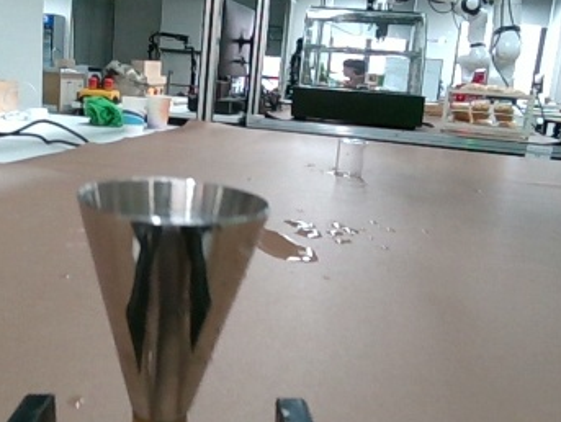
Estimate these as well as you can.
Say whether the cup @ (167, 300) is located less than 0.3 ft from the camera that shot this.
No.
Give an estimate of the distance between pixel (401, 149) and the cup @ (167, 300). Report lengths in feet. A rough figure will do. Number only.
5
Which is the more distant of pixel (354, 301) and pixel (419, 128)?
pixel (419, 128)
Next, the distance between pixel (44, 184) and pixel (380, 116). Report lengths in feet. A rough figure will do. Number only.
6
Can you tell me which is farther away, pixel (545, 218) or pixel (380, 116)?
pixel (380, 116)
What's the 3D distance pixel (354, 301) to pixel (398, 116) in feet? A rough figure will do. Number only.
7
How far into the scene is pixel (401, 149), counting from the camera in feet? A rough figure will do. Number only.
5
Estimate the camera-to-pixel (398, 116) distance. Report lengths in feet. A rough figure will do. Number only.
8
